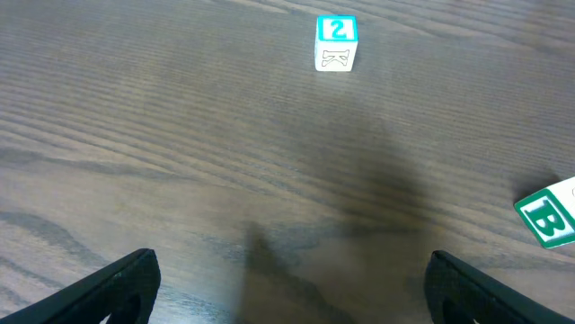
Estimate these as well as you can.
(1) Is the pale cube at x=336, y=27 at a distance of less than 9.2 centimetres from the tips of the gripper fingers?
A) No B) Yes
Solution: A) No
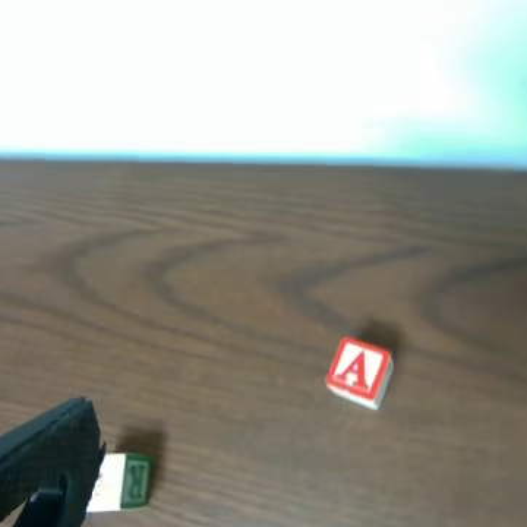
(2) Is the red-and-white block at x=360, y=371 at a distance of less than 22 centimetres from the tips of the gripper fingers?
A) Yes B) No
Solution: A) Yes
